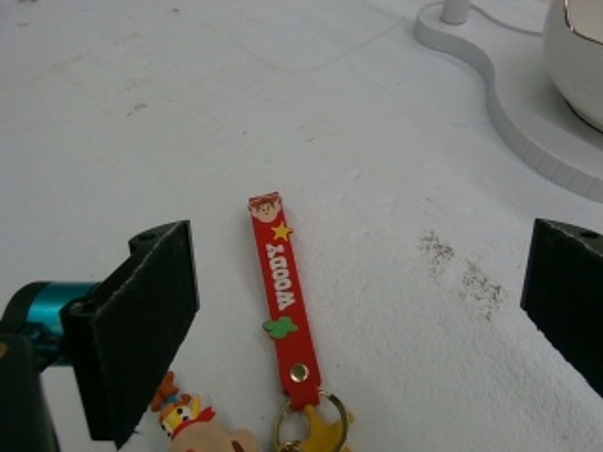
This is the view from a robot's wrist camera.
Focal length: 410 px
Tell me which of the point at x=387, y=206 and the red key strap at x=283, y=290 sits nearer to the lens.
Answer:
The red key strap at x=283, y=290 is closer to the camera.
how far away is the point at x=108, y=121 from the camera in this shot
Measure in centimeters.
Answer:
28.3 centimeters or so.
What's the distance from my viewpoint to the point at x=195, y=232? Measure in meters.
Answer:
0.222 meters from the camera.
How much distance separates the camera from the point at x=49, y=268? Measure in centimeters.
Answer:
The depth is 21.3 centimeters.
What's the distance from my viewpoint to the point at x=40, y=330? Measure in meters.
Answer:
Roughly 0.069 meters.
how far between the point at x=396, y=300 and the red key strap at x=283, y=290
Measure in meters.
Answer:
Looks like 0.053 meters.
